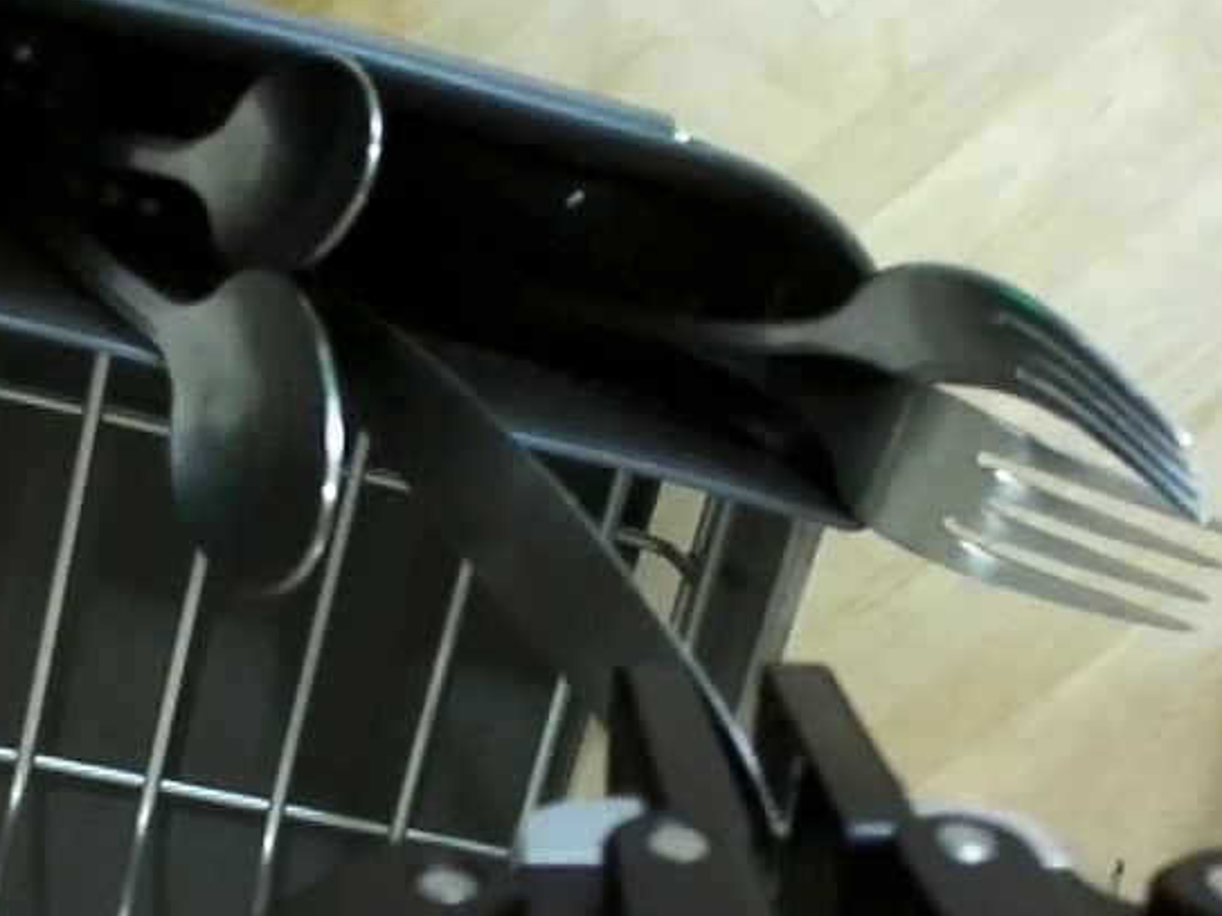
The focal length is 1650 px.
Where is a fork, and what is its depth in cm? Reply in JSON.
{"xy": [939, 467], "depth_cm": 27.1}
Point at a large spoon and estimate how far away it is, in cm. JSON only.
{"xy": [280, 169], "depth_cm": 23.9}
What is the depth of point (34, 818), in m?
0.394
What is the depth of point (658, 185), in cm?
27.4
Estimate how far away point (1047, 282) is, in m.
0.432
